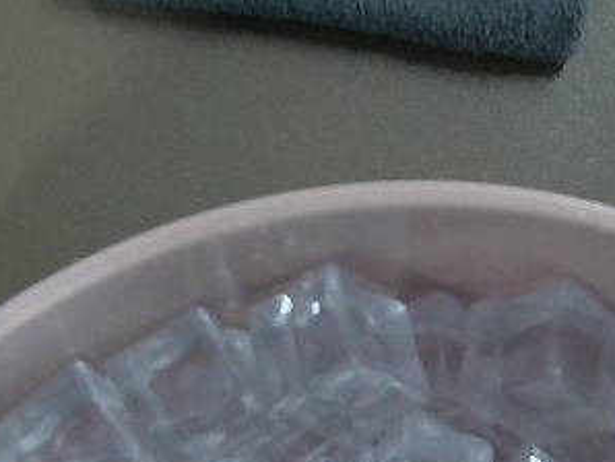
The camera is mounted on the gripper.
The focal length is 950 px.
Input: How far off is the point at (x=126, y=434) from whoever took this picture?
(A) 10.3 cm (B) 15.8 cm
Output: B
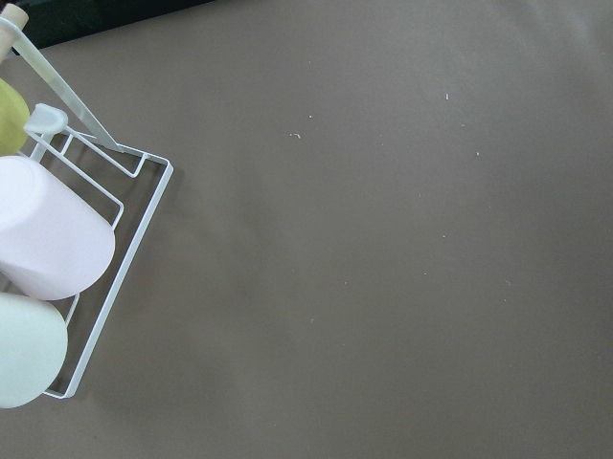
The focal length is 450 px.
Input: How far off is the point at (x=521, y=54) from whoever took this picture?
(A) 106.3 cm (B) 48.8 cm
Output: B
